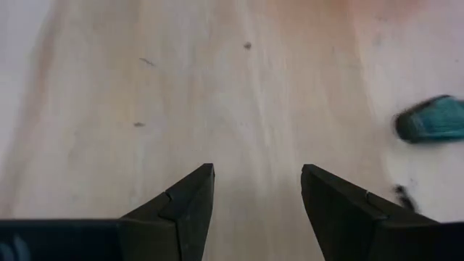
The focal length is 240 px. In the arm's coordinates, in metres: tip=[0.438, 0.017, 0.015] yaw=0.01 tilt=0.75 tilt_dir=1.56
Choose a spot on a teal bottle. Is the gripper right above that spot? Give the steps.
Teal bottle: pixel (431, 119)
Spot straight below the gripper: (254, 176)
Offset right in the picture ≈ 0.089 m
Offset up in the picture ≈ 0.027 m
Picture right, in the arm's axes = (cos(yaw), sin(yaw)) = (cos(0.01), sin(0.01)) = (1.000, 0.010)
Picture up, in the arm's axes = (-sin(yaw), cos(yaw)) = (-0.010, 1.000)
Move = offset right × picture right + offset up × picture up = 0.089 × (1.000, 0.010) + 0.027 × (-0.010, 1.000) = (0.089, 0.028) m
Goal = tip + move = (0.438, 0.017) + (0.089, 0.028) = (0.527, 0.045) m
Distance to move = √(0.089² + 0.028²) = 0.093 m
Lined up (within 0.02 m)? 0.093 ≥ 0.02, so no
